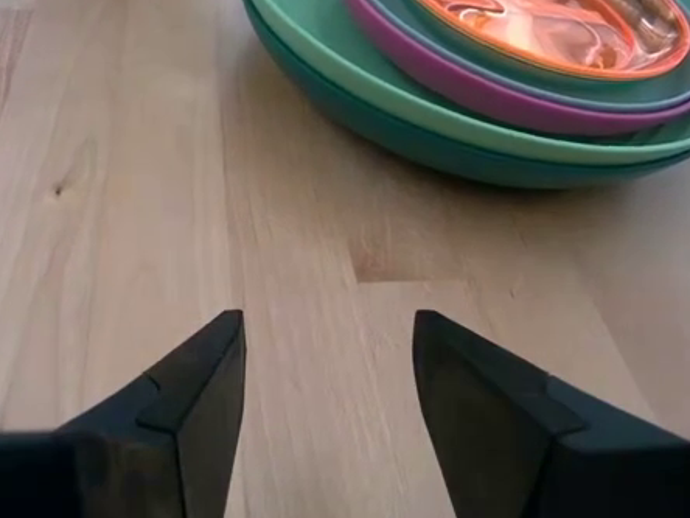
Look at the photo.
I want to know how far the point at 6,280 is from the point at 121,294. Give it in m.
~0.040 metres.

How far does the camera sit from the point at 563,391 in m?
~0.073 metres.

Give me the depth of the point at 27,380. Give it in m.
~0.145 metres.

distance camera the point at 258,196
Give it in m.
~0.206 metres.

